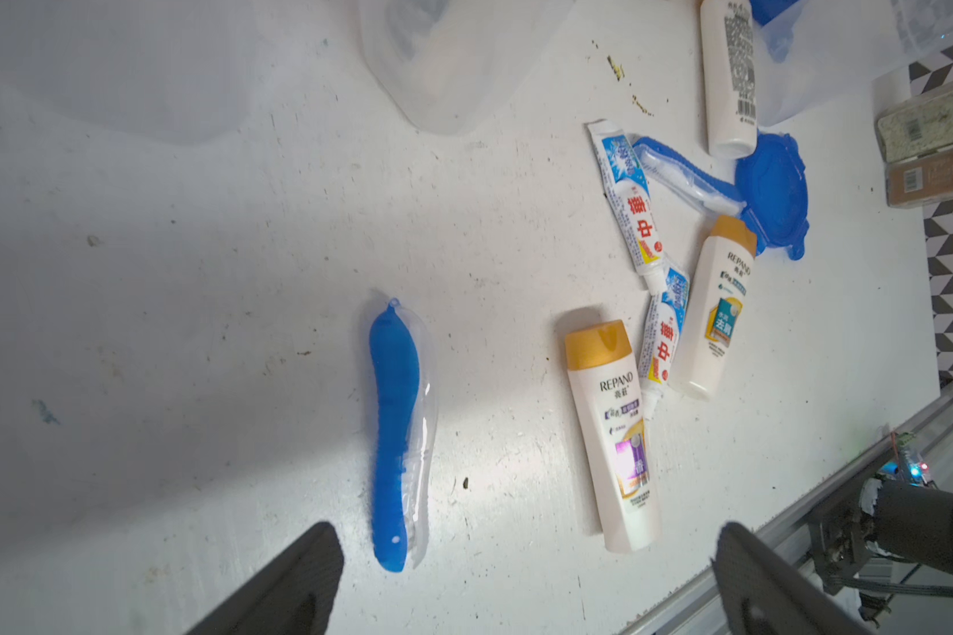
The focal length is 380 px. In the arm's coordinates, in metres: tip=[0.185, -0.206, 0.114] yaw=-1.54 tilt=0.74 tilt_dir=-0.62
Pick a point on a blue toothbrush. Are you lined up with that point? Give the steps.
Blue toothbrush: pixel (396, 435)
Where the gripper would land if lowered vertically: (413, 453)
Offset right in the image ≈ -0.009 m
Offset up in the image ≈ 0.008 m
Image right, in the arm's axes = (cos(yaw), sin(yaw)) = (cos(-1.54), sin(-1.54)) = (0.031, -1.000)
Image up, in the arm's axes = (-sin(yaw), cos(yaw)) = (1.000, 0.031)
Move = offset right × image right + offset up × image up = -0.009 × (0.031, -1.000) + 0.008 × (1.000, 0.031) = (0.008, 0.009) m
New position = tip + move = (0.185, -0.206) + (0.008, 0.009) = (0.193, -0.197) m
Distance to move = √(0.008² + 0.009²) = 0.012 m
Lined up (within 0.02 m)? 0.012 < 0.02, so yes
